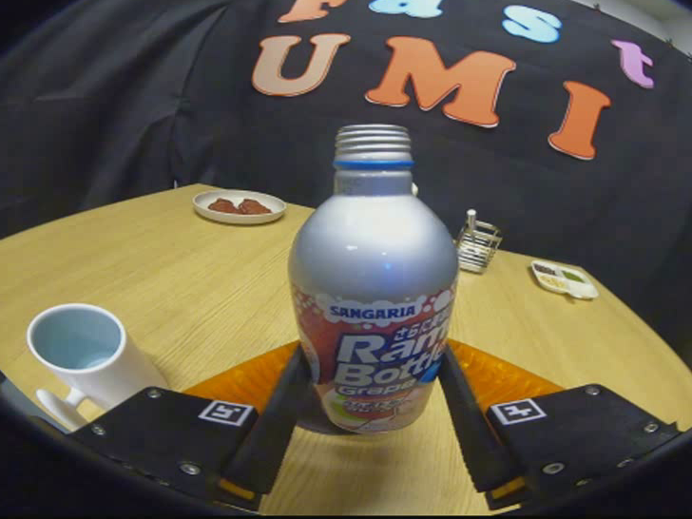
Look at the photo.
How far should the jaws open to grab the bottle?

6.0 cm.

Kindly provide the distance between the orange coaster seen at (509, 380) and the bottle seen at (373, 301).

6.8 cm.

the desk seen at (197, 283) vs the bottle, which is further away

The desk.

